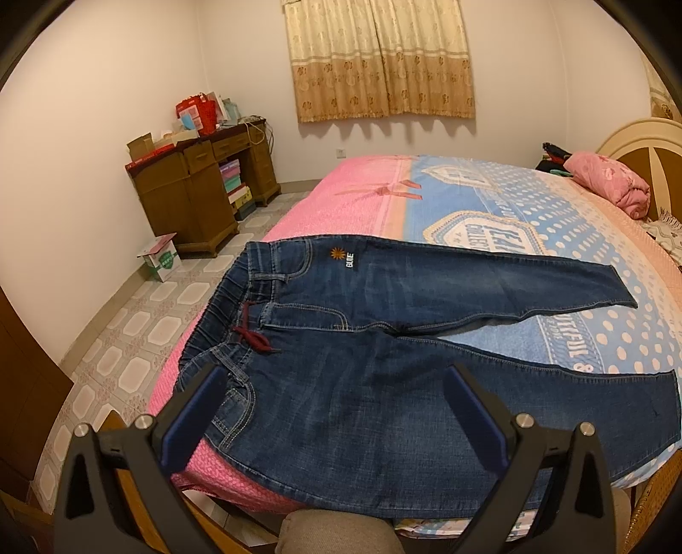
How far away from the viewer does pixel (468, 104) sit, in metres? Digits only.
1.49
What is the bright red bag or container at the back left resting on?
The wooden desk
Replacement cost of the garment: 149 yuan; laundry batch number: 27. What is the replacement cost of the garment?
149 yuan
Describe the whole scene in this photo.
A bedroom is seen from a gripper whose two dark jaws show at the bottom of the view. A pair of jeans is laid out on a bed with pink and blue bedding. Behind it are a cluttered wooden desk, a patterned tile floor and a window covered by beige and brown curtains.
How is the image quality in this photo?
The room is evenly lit and mostly clear, with wide-angle distortion and dark corners.
What distance is the dark blue denim pants at (384, 341) from the camera at, in metres? Digits only.
0.32
